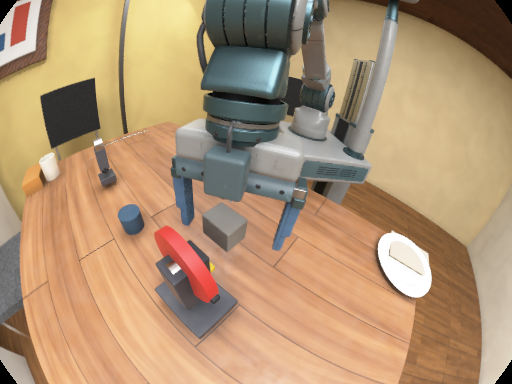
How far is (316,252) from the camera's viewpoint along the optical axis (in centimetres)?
40.2

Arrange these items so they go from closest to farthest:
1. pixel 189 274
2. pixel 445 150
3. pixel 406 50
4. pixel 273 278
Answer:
1. pixel 189 274
2. pixel 273 278
3. pixel 406 50
4. pixel 445 150

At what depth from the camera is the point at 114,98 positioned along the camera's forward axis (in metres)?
1.24

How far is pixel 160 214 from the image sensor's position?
1.376 ft

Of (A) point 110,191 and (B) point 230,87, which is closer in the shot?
(B) point 230,87

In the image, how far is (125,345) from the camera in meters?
0.17

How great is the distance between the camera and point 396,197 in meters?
2.17

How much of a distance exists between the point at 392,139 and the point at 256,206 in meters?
2.42

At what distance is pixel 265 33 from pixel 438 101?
274.6 cm

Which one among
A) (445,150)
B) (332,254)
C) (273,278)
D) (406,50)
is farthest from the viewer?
(445,150)

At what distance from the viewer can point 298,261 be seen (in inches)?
14.84

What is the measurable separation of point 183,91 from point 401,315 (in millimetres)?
2469

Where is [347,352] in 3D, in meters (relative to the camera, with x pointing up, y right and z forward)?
(-0.290, 0.165, 0.214)

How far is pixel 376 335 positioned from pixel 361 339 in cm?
4.1

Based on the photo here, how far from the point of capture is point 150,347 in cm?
18.5

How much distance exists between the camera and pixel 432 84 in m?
1.23

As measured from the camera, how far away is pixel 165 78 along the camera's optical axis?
156.7cm

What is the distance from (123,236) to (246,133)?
39.7 cm

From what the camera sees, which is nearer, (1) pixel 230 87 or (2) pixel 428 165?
(1) pixel 230 87

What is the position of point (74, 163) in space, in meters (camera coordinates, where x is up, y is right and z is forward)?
(0.124, -0.791, 0.520)

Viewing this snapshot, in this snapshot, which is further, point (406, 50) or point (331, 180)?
point (406, 50)

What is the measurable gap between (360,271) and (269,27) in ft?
1.55

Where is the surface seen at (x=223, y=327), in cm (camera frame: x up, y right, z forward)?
(-22.5, -5.4, 24.6)
